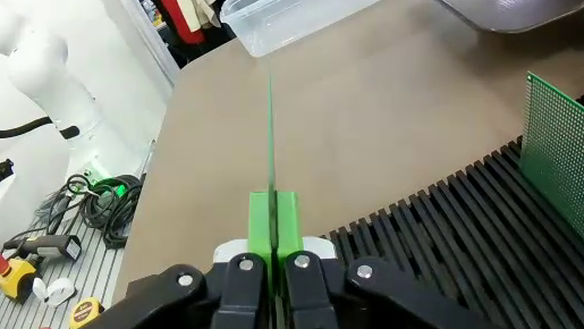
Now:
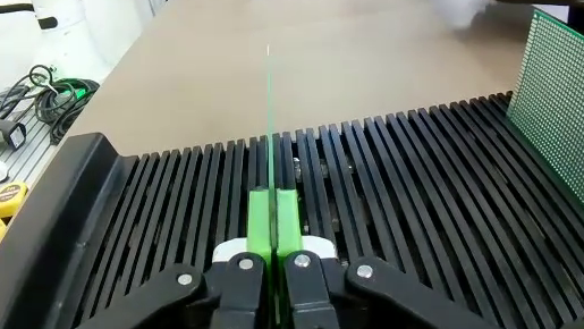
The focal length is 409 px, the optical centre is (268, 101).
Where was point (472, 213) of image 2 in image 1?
[496, 291]
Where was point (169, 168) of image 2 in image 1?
hidden
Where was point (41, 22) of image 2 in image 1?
[63, 132]
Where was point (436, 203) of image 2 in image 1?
[464, 288]
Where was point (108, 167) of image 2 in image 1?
hidden
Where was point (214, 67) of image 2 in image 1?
[240, 159]
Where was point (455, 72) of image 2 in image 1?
[466, 113]
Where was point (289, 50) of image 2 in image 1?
[305, 123]
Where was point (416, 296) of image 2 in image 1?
on the gripper
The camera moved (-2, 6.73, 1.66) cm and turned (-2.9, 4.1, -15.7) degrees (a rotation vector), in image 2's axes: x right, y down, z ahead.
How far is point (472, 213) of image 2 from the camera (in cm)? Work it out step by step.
Match in image 1: (496, 291)
Lens distortion: too large to triangulate
Depth by eye ~ 17.8 cm
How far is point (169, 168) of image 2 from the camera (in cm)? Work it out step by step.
Match in image 1: hidden, so can't triangulate
Depth by eye ~ 25.8 cm
